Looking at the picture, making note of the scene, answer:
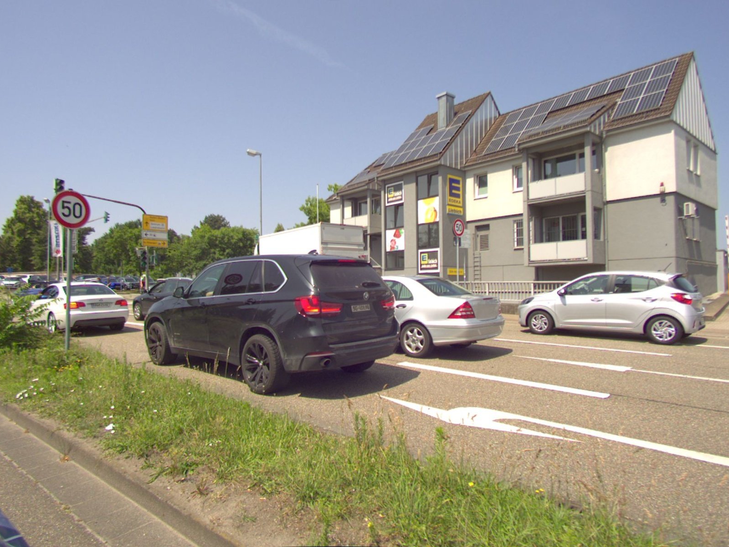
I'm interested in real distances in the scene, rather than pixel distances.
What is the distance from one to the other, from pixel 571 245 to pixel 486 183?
265 inches

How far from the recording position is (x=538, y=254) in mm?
23487

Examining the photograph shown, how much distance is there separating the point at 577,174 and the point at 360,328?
20.5 meters

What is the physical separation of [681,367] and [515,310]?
97.8 inches

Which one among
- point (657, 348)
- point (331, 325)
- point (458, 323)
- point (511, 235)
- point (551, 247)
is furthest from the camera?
point (511, 235)

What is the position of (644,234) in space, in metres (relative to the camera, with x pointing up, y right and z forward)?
(1.71, 12.61, 21.39)

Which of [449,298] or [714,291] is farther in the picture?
[714,291]

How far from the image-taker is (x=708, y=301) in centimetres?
896

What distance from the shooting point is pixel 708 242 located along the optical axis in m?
24.1

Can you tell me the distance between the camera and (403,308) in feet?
18.8

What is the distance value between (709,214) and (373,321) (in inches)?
1033

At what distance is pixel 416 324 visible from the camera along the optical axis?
600cm

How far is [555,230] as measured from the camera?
24.3 m

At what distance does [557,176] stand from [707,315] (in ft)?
50.1

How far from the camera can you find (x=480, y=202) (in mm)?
27488

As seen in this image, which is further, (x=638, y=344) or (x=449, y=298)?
(x=638, y=344)

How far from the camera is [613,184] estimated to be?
73.0 feet

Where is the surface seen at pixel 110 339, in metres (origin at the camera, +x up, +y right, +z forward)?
(-1.58, -6.23, 10.81)

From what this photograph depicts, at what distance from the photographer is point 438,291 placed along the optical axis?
25.4 ft

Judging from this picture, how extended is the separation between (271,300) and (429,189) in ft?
86.5

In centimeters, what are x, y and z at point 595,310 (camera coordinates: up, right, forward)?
(-77, 500, 1021)

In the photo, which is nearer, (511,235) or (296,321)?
(296,321)

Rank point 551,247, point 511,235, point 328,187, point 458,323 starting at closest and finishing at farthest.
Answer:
point 458,323 < point 551,247 < point 511,235 < point 328,187
